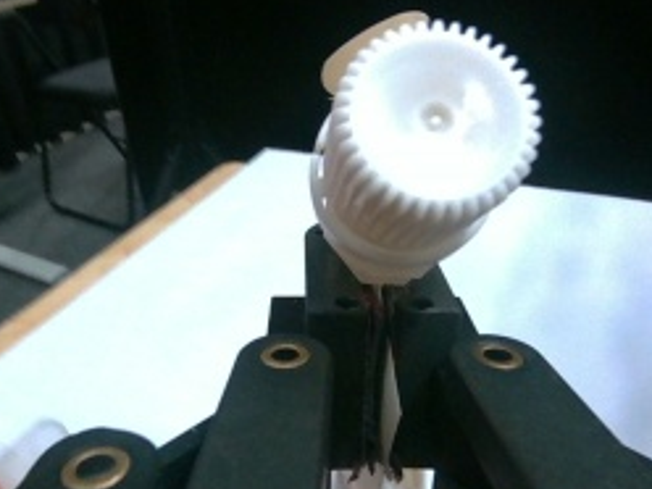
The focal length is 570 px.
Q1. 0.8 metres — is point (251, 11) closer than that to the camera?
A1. Nope.

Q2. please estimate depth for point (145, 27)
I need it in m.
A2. Roughly 1.44 metres.

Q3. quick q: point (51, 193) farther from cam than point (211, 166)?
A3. Yep.

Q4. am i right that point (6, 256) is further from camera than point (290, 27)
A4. Yep.

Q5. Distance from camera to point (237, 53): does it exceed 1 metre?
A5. Yep.

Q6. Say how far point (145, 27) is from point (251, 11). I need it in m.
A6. Roughly 0.30 metres.

